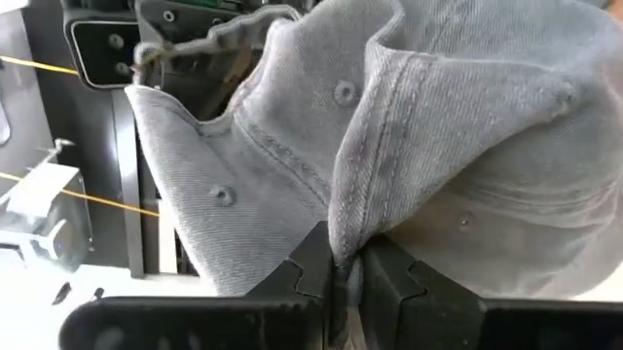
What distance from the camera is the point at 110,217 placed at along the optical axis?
4068mm

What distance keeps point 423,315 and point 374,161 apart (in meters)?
0.04

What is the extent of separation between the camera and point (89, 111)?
3321mm

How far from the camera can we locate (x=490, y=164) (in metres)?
0.10

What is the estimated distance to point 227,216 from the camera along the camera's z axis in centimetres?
10.5

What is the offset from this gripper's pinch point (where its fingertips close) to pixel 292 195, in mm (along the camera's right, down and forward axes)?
(-18, -13, 2)

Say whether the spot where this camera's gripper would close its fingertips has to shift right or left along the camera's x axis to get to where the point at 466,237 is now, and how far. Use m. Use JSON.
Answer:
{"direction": "right", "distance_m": 0.044}

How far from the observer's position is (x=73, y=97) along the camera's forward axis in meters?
3.21

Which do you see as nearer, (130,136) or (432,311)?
(432,311)

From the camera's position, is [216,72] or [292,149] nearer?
[292,149]

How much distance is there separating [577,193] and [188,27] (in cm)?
19.8

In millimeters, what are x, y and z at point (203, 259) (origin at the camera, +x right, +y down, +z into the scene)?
(-36, 26, 101)

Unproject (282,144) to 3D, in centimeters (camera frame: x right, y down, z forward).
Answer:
(-1.1, -1.2, 11.4)

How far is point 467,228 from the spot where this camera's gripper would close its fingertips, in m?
0.04

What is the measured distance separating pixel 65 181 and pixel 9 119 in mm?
769

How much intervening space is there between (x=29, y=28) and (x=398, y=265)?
3956mm

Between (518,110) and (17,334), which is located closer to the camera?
(518,110)

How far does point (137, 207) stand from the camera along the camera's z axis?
13.452ft

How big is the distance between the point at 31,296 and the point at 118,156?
168.5 centimetres

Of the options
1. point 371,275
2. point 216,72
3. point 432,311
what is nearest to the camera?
point 432,311

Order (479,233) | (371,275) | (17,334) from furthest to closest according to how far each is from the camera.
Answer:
(17,334), (479,233), (371,275)

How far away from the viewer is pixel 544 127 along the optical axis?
94 millimetres

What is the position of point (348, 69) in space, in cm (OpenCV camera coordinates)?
(1.2, -3.8, 11.0)

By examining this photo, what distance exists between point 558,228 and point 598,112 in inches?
1.58

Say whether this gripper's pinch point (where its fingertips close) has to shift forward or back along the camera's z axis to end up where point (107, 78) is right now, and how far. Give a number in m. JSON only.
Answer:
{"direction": "forward", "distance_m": 0.111}

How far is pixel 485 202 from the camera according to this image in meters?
0.11

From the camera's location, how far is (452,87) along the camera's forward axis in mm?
85
